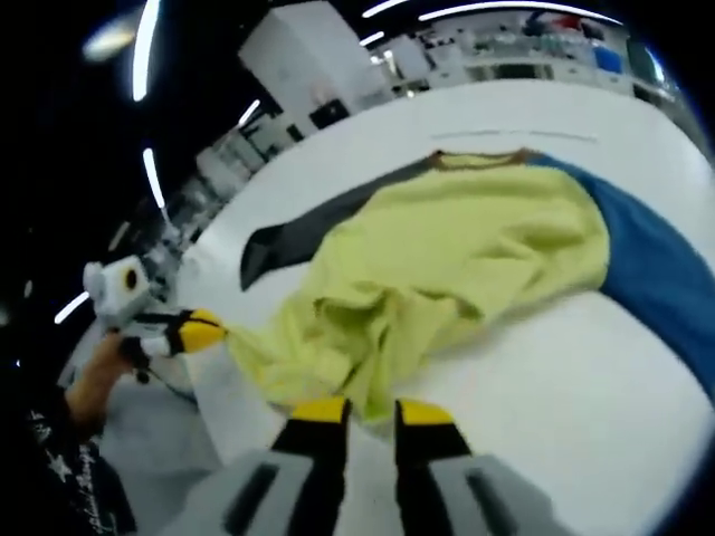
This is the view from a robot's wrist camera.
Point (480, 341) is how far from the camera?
13.2 cm or so.

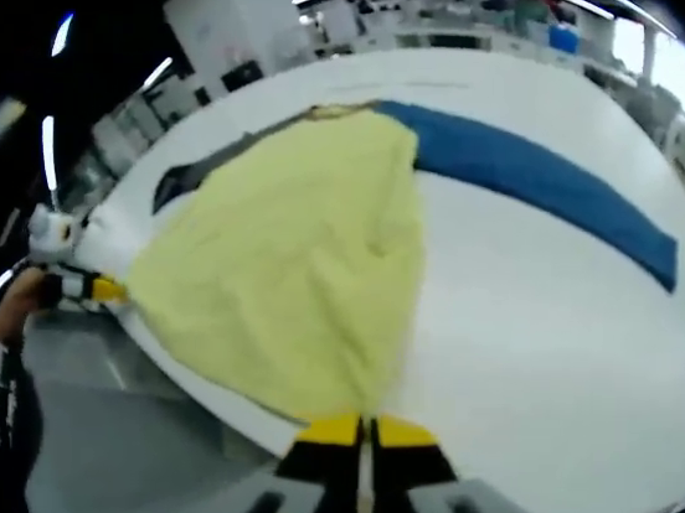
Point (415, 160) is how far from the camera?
24.2 cm or so.

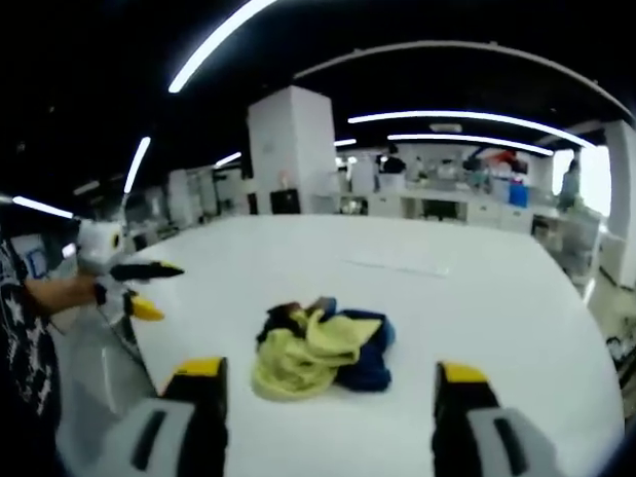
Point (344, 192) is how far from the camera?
280.7 cm or so.

